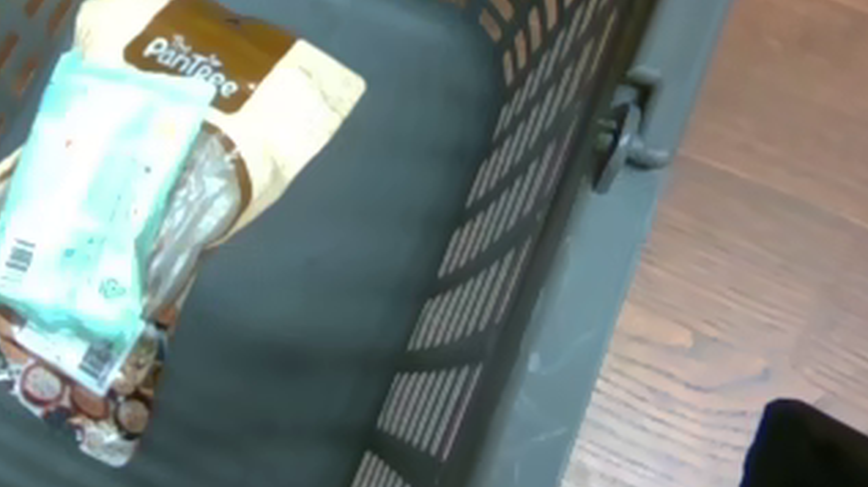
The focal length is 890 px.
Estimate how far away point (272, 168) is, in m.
0.446
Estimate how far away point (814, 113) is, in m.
0.478
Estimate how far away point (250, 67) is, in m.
0.458
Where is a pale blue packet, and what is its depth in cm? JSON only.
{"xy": [121, 113], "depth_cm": 42.0}
